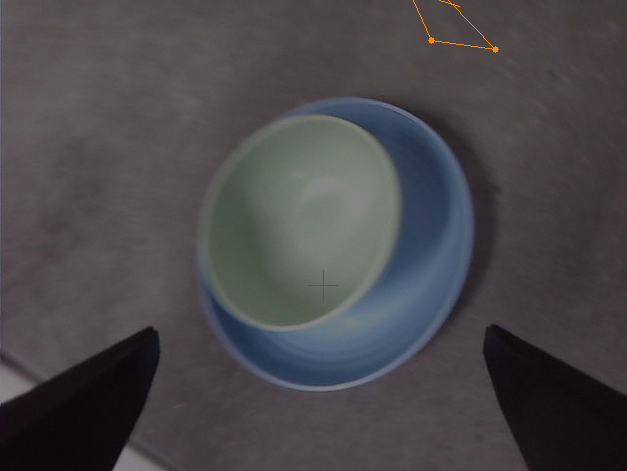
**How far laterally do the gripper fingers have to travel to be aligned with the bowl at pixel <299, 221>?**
0.7 inches left

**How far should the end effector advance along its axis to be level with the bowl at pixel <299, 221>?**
8.2 inches

